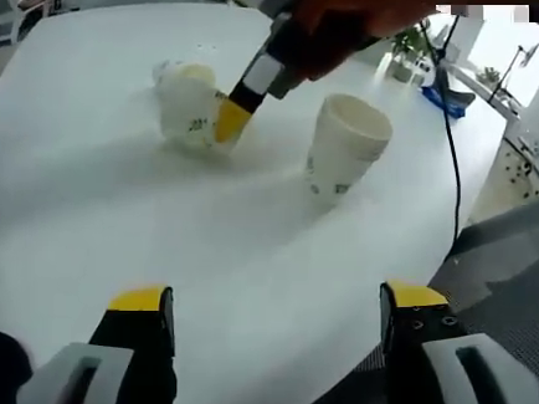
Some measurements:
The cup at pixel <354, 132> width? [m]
About 0.060 meters, judging by the image.
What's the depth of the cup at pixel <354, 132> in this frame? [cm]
It's 21.1 centimeters away.
